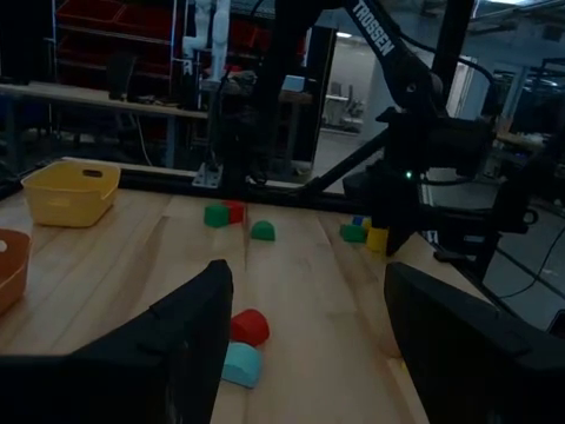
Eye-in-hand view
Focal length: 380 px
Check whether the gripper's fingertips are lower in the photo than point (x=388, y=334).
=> No.
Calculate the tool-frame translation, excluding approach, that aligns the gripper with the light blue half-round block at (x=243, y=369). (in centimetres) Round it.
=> 4 cm to the left / 17 cm down.
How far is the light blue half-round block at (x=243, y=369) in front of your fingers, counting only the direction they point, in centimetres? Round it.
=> About 15 cm.
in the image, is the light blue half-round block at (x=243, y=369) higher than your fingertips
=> No.
